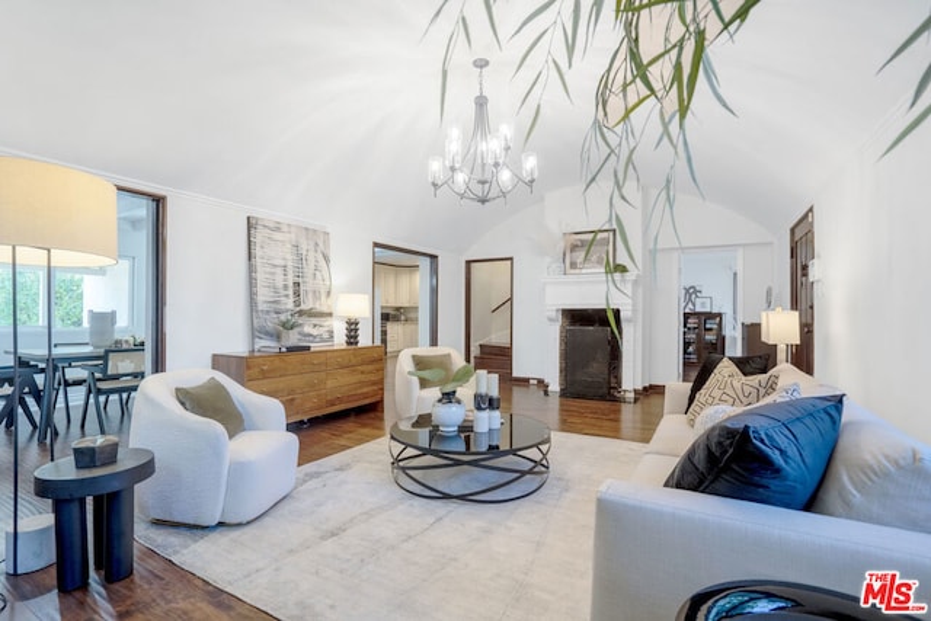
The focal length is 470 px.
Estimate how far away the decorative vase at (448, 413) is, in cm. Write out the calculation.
Edges: (448, 391), (448, 434)
Physical size ≈ 28.6 cm
Size in the image = 434 − 391 = 43 px
Depth = focal length × physical size ÷ size in the image = 470 × 28.6 ÷ 43 = 312.6 cm
